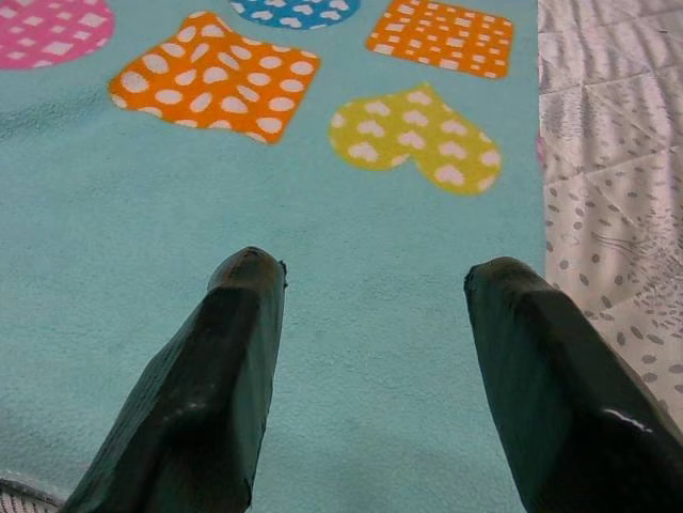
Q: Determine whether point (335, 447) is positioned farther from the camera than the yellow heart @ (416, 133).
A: no
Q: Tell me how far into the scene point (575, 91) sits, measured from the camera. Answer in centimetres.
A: 40.4 centimetres
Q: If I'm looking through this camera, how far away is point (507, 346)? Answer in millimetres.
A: 78 millimetres
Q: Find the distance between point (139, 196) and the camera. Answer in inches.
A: 10.3 inches
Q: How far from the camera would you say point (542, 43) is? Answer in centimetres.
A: 45.3 centimetres
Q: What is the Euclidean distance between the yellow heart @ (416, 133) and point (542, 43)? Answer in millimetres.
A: 234 millimetres
